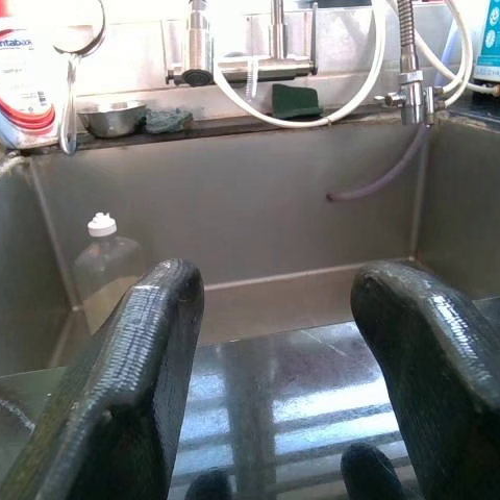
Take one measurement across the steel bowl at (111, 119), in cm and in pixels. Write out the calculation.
Physical size: about 7.1 cm
Endpoints: (82, 123), (143, 116)
Apparent size = sqrt((143 - 82)^2 + (123 - 116)^2) = 61 px
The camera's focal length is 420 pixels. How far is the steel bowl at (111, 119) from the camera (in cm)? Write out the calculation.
Distance = focal length * physical size / apparent size = 420 * 7.1 / 61 = 48.9 cm
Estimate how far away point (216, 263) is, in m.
0.588
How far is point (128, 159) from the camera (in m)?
0.509
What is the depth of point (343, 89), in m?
0.572
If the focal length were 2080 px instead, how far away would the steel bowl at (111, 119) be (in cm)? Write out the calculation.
Distance = focal length * physical size / apparent size = 2080 * 7.1 / 61 = 242.1 cm
